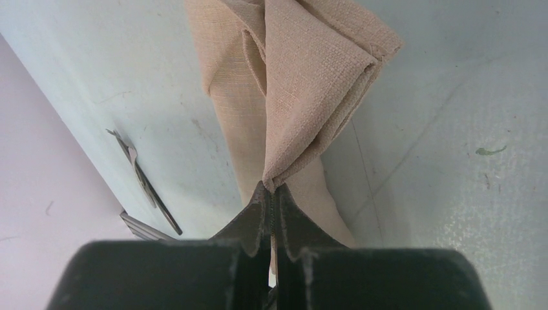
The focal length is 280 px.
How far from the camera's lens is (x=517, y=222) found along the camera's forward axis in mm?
147

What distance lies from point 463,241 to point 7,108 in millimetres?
821

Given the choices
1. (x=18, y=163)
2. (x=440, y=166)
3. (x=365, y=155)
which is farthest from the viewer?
(x=18, y=163)

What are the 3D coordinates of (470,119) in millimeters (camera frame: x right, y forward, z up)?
(94, 134, 17)

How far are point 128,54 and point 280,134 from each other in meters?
0.24

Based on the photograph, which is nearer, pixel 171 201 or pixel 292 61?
pixel 292 61

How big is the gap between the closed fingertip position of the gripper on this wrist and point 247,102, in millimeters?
72

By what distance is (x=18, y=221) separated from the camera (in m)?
0.62

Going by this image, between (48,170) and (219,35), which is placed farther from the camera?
(48,170)

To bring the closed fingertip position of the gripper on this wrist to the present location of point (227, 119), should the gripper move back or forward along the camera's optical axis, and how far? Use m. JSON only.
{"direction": "forward", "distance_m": 0.061}

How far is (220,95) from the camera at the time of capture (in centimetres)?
20.1

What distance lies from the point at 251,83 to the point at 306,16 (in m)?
0.07

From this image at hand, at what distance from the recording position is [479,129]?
0.13 metres

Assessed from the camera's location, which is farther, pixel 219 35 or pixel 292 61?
pixel 219 35

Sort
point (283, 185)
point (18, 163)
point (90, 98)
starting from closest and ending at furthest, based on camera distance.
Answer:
point (283, 185), point (90, 98), point (18, 163)

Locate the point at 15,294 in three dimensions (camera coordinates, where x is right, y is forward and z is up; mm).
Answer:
(-591, 627, -315)

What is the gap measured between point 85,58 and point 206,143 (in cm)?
21.7

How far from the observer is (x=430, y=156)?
0.16 metres

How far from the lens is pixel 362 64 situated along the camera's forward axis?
0.10 metres

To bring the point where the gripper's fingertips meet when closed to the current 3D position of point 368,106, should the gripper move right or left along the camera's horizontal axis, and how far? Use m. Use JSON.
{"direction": "right", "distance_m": 0.055}

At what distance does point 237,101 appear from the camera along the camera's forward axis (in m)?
0.20

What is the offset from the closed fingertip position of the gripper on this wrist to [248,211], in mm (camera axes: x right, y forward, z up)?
(-8, -49, -3)

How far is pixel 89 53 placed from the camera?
344mm

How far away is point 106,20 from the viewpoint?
0.28 m

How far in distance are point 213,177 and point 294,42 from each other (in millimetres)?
230

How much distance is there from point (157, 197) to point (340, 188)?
14.94 inches

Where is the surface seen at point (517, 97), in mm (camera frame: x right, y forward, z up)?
(104, 119, 25)
